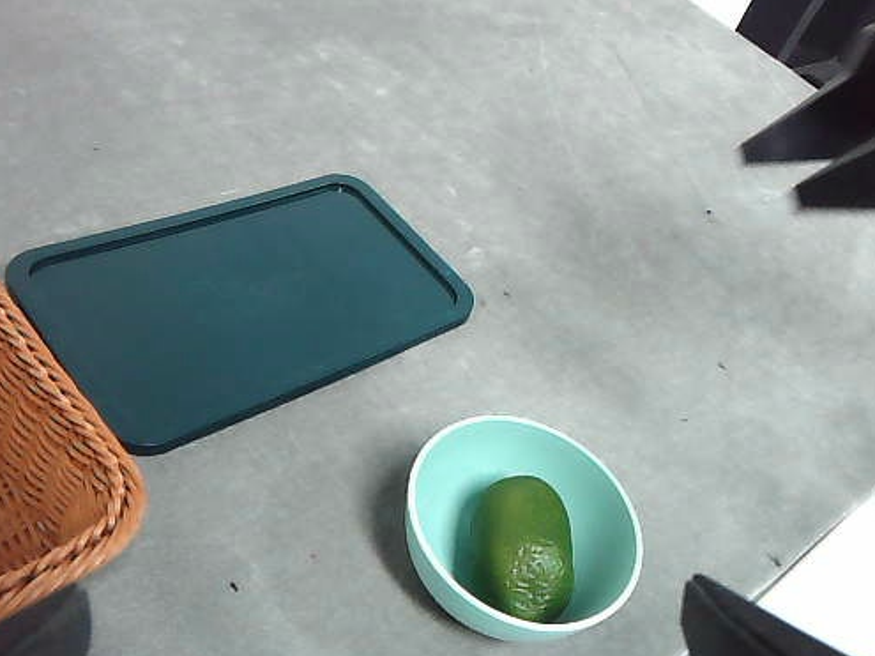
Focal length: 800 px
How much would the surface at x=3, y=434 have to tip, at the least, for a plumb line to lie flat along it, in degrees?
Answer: approximately 23 degrees
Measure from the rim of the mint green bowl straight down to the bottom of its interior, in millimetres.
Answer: approximately 40 mm
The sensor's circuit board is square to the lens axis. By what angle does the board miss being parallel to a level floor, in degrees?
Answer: approximately 48 degrees
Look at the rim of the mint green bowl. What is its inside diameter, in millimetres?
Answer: approximately 114 mm
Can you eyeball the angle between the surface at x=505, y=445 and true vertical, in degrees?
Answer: approximately 23 degrees
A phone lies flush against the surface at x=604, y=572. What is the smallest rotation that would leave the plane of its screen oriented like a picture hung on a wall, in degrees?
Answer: approximately 32 degrees
